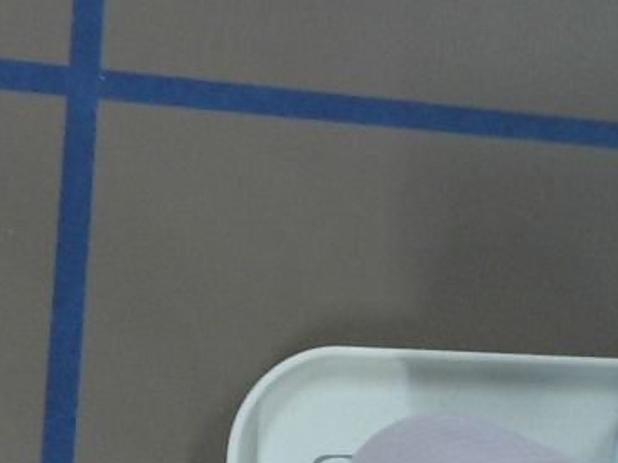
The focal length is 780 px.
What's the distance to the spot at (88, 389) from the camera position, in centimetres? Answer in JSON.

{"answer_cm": 24.5}

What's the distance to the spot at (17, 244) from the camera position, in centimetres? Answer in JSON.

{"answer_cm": 24.3}

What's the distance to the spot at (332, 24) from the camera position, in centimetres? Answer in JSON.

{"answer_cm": 27.1}

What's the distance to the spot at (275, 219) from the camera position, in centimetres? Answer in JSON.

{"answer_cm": 26.2}

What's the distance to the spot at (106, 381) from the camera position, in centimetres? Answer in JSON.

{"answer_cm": 24.7}

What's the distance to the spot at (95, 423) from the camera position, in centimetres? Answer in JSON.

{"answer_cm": 24.5}

